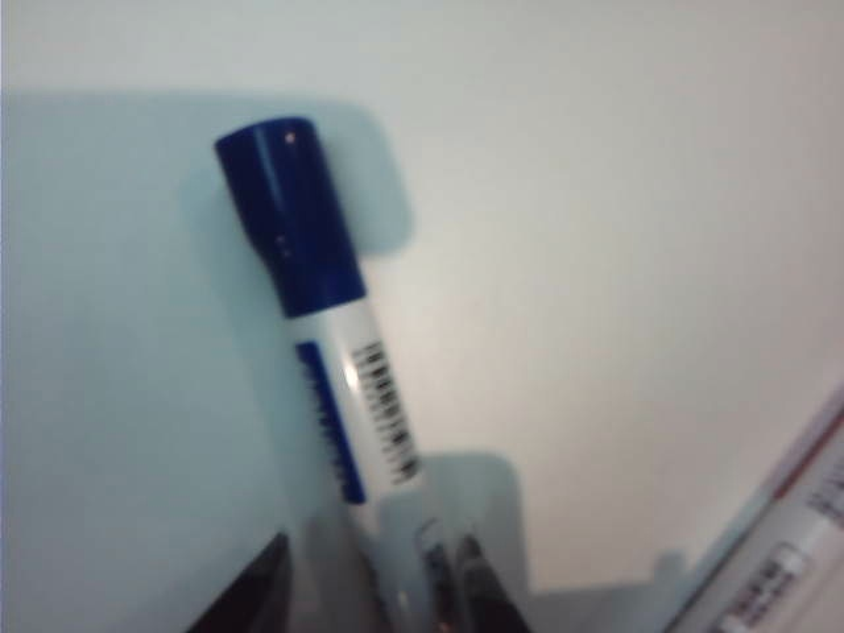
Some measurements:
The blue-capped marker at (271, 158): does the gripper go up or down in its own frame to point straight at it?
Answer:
up
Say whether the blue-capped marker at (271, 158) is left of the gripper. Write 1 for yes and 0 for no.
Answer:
1
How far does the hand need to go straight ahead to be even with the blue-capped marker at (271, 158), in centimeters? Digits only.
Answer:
2.9
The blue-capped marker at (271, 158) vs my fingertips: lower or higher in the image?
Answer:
higher
